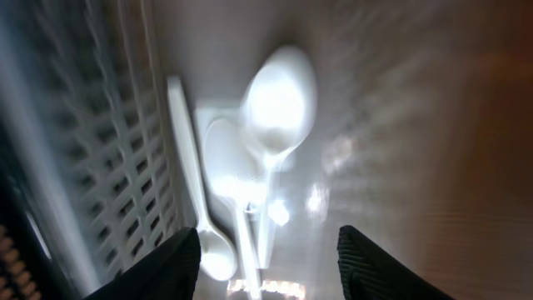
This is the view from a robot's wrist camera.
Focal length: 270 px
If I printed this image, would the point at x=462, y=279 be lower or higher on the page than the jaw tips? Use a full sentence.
In the image, the point at x=462, y=279 appears lower than the jaw tips.
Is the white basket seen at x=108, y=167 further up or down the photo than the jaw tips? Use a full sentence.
In the photo, the white basket seen at x=108, y=167 appears further up.
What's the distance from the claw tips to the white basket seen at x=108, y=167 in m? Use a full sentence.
The Euclidean distance from the gripper fingertips to the white basket seen at x=108, y=167 is 0.079 meters.
